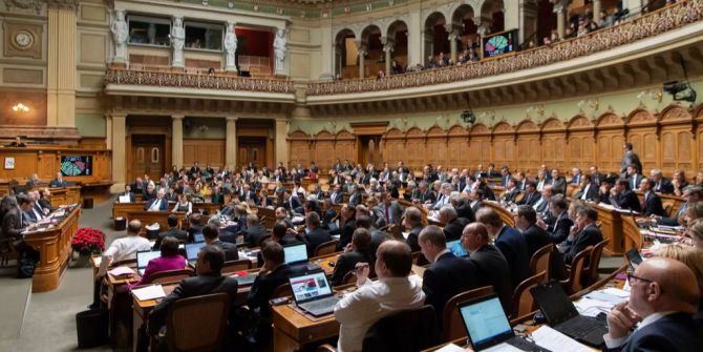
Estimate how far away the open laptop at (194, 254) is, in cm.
583.6
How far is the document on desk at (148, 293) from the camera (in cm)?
428.5
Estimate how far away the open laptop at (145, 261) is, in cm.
542.8
